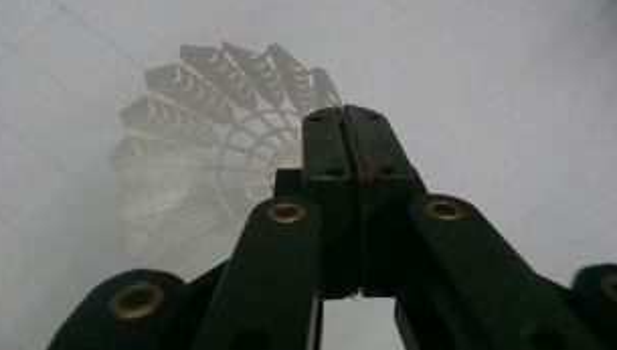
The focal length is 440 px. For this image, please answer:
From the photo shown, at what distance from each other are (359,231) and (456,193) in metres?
0.153

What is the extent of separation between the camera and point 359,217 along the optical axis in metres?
0.089

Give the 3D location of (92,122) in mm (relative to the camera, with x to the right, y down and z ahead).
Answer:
(-101, -24, 205)

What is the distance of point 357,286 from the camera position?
9.1 cm

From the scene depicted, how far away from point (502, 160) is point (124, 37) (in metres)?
0.207

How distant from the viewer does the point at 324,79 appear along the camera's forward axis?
0.758 ft

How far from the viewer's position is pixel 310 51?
235mm

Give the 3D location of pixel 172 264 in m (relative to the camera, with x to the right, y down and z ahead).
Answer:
(-0.060, 0.039, 0.195)

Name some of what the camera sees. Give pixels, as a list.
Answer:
- shuttlecock (203, 146)

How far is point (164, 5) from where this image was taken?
8.97 inches

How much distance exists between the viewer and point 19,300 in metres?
0.181

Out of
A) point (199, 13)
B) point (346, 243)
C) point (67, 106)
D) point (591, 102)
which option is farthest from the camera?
point (591, 102)

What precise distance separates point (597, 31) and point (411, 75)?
0.443ft

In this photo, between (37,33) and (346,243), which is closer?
(346,243)

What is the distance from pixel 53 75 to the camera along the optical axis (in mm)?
208

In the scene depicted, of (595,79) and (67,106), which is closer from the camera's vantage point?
(67,106)

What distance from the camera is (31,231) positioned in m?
0.189

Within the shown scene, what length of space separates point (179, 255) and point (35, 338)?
63 millimetres
